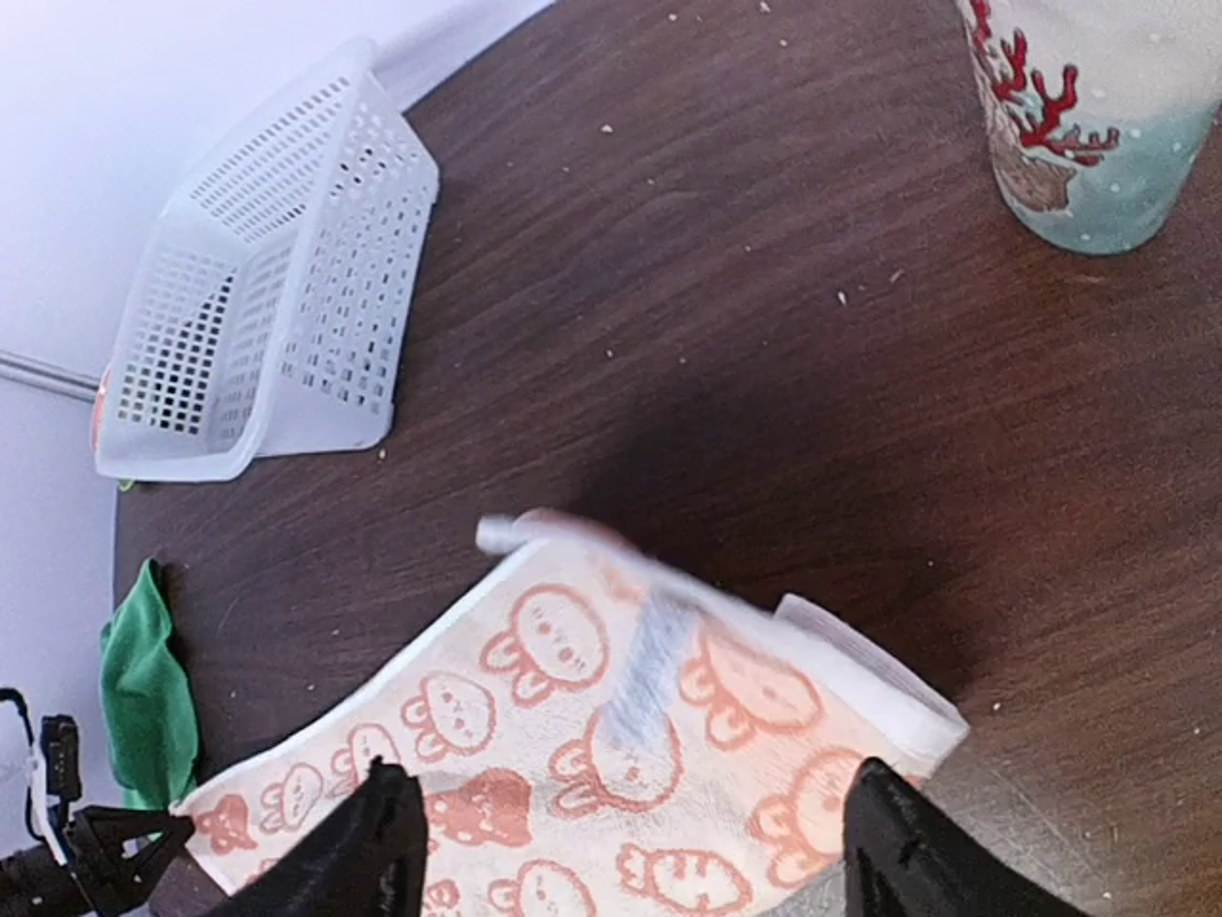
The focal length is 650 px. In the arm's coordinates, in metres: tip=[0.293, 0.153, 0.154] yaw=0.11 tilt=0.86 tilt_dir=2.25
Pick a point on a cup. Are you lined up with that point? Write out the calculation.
Cup: at (1100, 90)
Going straight down, the gripper lands at: (832, 707)
Gap right in the picture ≈ 0.110 m
Gap up in the picture ≈ 0.138 m
Picture right, in the arm's axes = (cos(yaw), sin(yaw)) = (cos(0.11), sin(0.11)) = (0.994, 0.110)
Picture up, in the arm's axes = (-sin(yaw), cos(yaw)) = (-0.110, 0.994)
Move = gap right × picture right + gap up × picture up = 0.110 × (0.994, 0.110) + 0.138 × (-0.110, 0.994) = (0.094, 0.149) m
Target = tip + move = (0.293, 0.153) + (0.094, 0.149) = (0.387, 0.302) m
Distance to move = √(0.094² + 0.149²) = 0.176 m
Lined up (within 0.02 m)? 0.176 ≥ 0.02, so no
